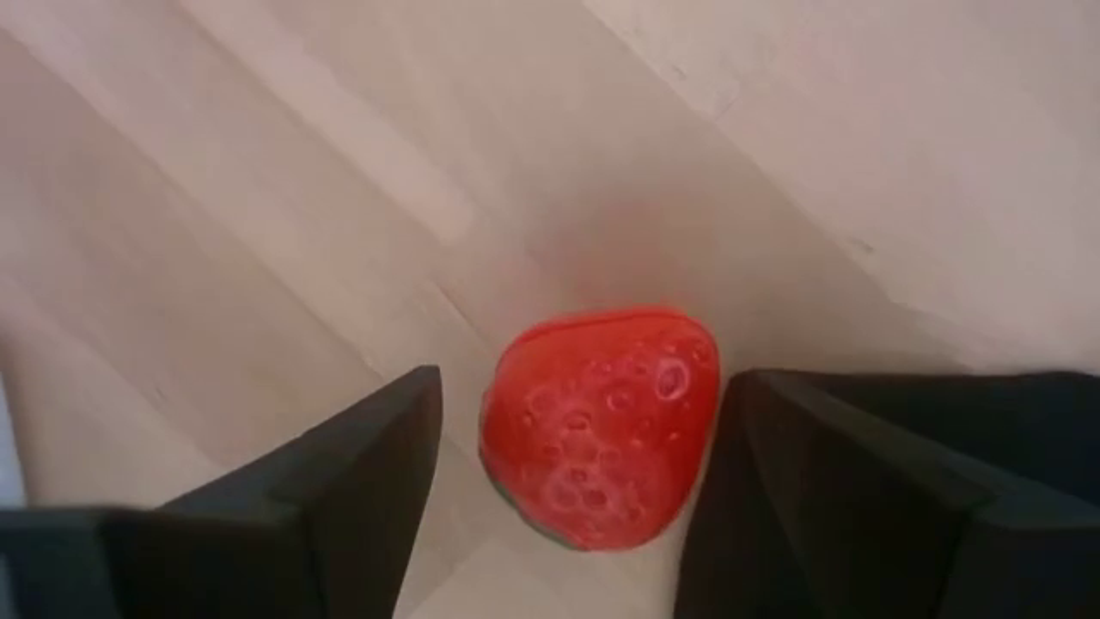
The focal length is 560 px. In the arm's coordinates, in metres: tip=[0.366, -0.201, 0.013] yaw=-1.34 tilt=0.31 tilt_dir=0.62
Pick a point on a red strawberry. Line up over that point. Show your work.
Red strawberry: at (598, 423)
Where the gripper would land: (602, 399)
Gap right in the picture ≈ 0.000 m
Gap up in the picture ≈ 0.000 m
Picture right, in the arm's axes = (cos(yaw), sin(yaw)) = (cos(-1.34), sin(-1.34)) = (0.229, -0.973)
Picture up, in the arm's axes = (-sin(yaw), cos(yaw)) = (0.973, 0.229)
Move = gap right × picture right + gap up × picture up = 0.000 × (0.229, -0.973) + 0.000 × (0.973, 0.229) = (0.000, 0.000) m
New position = tip + move = (0.366, -0.201) + (0.000, 0.000) = (0.366, -0.201) m
Length of the move = √(0.000² + 0.000²) = 0.000 m
Lined up before moving (within 0.02 m)? 0.000 < 0.02, so yes
